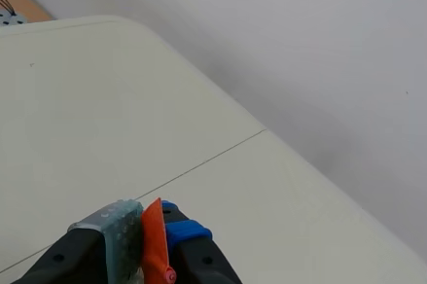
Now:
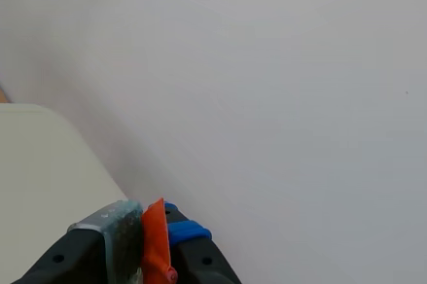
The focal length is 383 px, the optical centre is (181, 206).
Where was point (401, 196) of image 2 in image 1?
out of view
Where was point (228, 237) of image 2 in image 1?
[359, 126]
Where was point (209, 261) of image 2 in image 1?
on the gripper
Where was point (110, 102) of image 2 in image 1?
[186, 2]
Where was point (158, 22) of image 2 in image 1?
out of view
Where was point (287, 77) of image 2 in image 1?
out of view
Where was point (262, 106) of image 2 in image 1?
out of view
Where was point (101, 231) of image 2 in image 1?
on the gripper
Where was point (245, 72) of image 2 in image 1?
out of view
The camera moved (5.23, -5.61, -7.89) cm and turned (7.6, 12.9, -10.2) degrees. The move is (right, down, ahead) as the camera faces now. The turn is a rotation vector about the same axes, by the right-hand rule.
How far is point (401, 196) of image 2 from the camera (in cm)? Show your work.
Same point in image 1: out of view, so can't triangulate
Depth by eye ~ 50.5 cm
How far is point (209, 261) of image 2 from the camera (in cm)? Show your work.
Same point in image 1: it moves with the camera, so can't triangulate
Depth by eye ~ 9.6 cm
